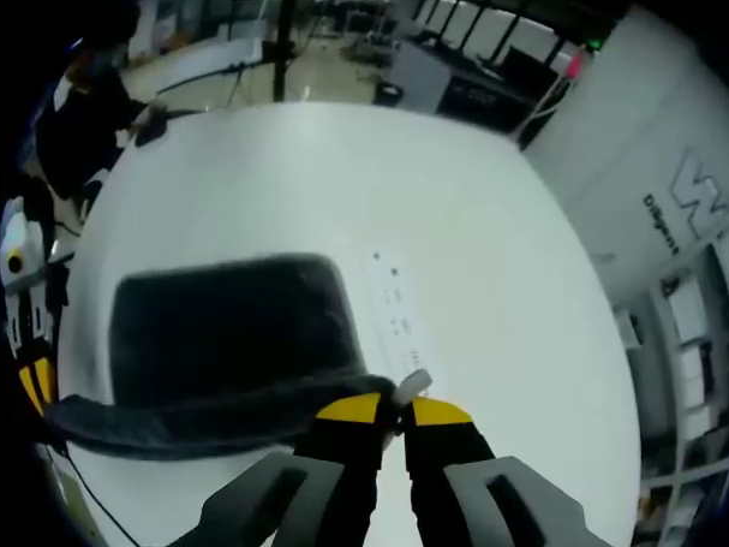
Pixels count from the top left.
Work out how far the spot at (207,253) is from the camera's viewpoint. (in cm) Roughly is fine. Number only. 30
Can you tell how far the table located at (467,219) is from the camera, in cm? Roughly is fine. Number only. 43
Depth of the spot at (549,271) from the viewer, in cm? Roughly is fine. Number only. 43
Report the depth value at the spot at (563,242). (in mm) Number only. 496
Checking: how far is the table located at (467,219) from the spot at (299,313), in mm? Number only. 338
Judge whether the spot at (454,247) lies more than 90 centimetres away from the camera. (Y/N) N.
